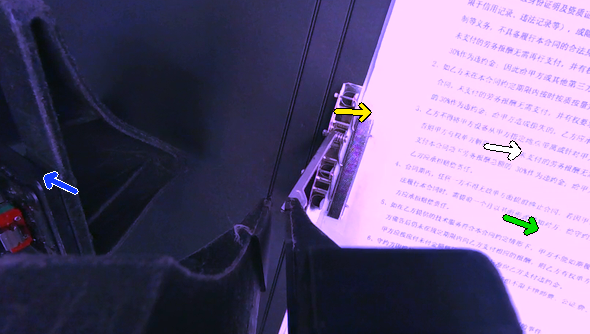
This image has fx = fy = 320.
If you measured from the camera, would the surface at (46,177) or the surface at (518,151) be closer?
surface at (46,177)
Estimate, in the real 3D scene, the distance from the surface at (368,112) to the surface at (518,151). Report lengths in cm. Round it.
9
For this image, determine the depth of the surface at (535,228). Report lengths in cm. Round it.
19
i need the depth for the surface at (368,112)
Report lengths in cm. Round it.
20
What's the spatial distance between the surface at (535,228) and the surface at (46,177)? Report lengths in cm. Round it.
25
